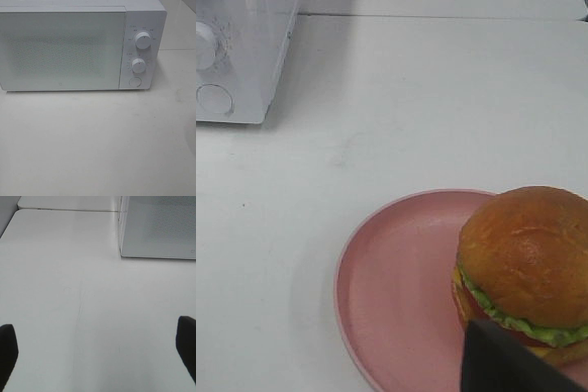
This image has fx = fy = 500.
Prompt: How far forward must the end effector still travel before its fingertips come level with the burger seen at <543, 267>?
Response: 7.0 in

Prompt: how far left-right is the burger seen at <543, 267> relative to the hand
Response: 5.4 in right

